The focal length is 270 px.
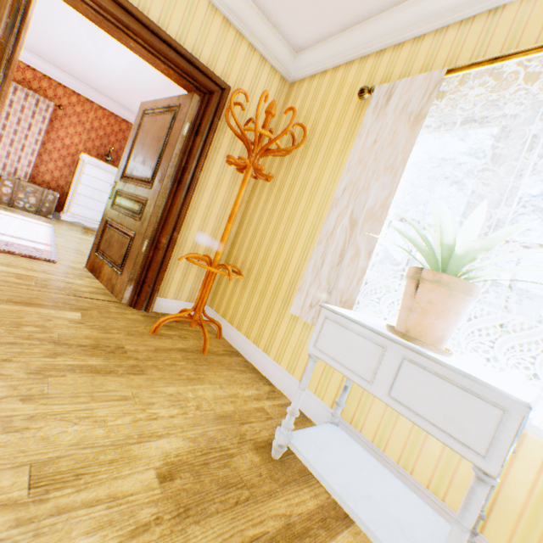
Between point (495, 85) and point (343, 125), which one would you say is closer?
point (495, 85)

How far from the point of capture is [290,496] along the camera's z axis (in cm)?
125

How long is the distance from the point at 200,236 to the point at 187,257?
671 mm

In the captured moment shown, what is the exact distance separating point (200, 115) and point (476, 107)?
89.7 inches

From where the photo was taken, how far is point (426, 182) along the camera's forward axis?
6253cm

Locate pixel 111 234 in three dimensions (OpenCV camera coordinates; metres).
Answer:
(-1.91, -0.44, 3.24)

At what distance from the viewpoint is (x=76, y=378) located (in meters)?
1.48

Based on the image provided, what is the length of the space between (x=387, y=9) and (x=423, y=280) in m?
2.44

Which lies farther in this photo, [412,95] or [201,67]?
[201,67]

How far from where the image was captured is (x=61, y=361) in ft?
5.16

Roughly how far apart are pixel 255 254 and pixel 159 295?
44.5 inches

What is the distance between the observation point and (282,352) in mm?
2309

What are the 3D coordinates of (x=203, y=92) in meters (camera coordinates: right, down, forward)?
(-0.67, -1.77, 2.68)

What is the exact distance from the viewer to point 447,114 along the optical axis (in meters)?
1.85

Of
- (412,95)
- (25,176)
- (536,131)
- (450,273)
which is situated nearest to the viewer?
(450,273)

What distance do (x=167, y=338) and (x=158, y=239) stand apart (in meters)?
1.00

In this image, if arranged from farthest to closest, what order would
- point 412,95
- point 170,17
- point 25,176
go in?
point 25,176, point 170,17, point 412,95

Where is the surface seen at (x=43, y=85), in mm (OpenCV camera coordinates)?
(-4982, -4073, 5938)

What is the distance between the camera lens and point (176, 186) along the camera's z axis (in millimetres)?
2721

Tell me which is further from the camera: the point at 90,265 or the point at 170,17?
the point at 90,265

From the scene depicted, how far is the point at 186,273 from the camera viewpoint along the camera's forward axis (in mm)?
3045

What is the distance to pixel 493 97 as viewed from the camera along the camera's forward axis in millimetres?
1647

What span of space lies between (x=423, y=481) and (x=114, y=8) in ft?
12.3
